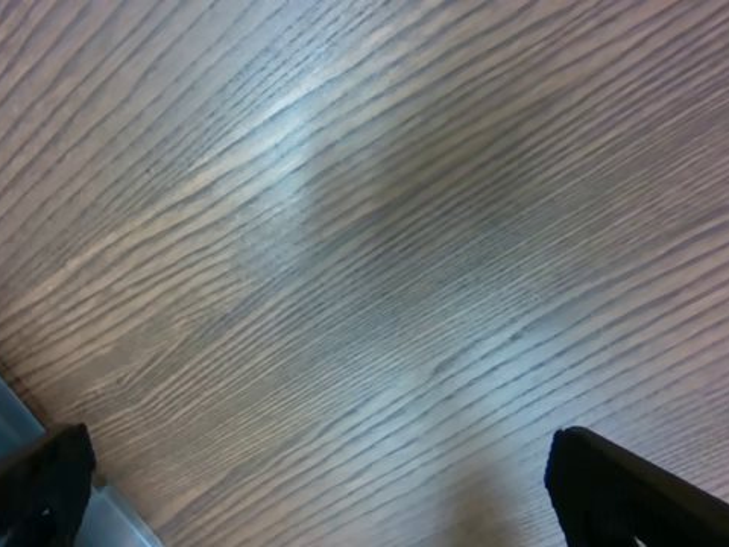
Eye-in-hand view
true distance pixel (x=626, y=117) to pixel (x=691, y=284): 95 millimeters
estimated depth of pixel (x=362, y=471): 311 millimeters
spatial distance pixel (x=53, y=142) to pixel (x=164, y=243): 78 millimeters
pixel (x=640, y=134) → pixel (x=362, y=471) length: 241 millimeters
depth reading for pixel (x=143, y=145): 245 millimeters
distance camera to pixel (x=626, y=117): 241 millimeters
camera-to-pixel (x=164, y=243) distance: 262 millimeters
